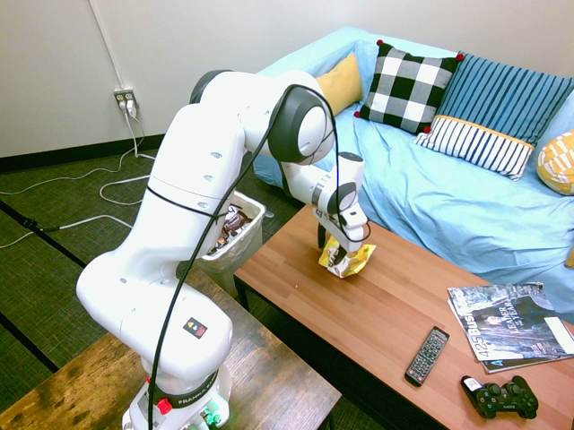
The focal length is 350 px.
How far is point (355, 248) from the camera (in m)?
0.966
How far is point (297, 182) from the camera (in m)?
0.872
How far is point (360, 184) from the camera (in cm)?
92.3
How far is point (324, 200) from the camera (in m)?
0.844
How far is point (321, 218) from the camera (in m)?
1.064
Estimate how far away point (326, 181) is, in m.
0.846
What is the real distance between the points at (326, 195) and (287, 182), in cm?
11.0
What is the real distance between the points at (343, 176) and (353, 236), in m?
0.178
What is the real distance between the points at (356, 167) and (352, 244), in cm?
21.3
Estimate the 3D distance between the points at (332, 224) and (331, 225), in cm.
0.6
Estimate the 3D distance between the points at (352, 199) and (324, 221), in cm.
19.4
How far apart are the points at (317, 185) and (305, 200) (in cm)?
5.4
